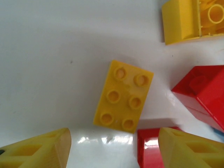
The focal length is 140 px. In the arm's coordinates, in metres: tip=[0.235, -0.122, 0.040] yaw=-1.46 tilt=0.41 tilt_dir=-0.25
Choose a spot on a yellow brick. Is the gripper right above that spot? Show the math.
Yellow brick: pixel (123, 96)
Going straight down, the gripper lands at: (113, 132)
Error right in the image ~ 0.007 m
Error up in the image ~ 0.026 m
Image right, in the arm's axes = (cos(yaw), sin(yaw)) = (cos(-1.46), sin(-1.46)) = (0.111, -0.994)
Image up, in the arm's axes = (-sin(yaw), cos(yaw)) = (0.994, 0.111)
Move = error right * image right + error up * image up = 0.007 * (0.111, -0.994) + 0.026 * (0.994, 0.111) = (0.027, -0.004) m
Target = tip + move = (0.235, -0.122) + (0.027, -0.004) = (0.262, -0.126) m
Distance to move = sqrt(0.027**2 + (-0.004)**2) = 0.027 m
Lined up (within 0.02 m)? 0.027 >= 0.02, so no
